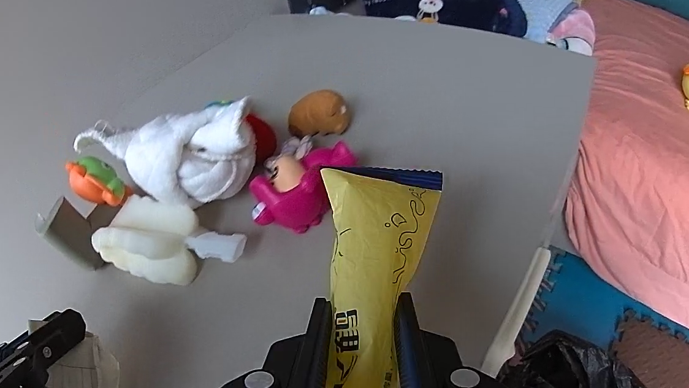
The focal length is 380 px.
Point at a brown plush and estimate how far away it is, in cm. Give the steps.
Position in the image: (319, 112)
Edge pixels: (289, 115), (349, 110)
Apparent size = sqrt((349 - 289)**2 + (115 - 110)**2) = 60 px
True size ~ 4.5 cm
Depth = focal length * true size / apparent size = 380 * 4.5 / 60 = 28.5 cm
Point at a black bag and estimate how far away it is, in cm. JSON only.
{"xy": [561, 368], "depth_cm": 63.5}
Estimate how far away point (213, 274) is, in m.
0.209
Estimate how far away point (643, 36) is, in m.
0.908
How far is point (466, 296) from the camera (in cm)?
17.6
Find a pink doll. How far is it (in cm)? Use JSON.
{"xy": [292, 198], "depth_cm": 19.8}
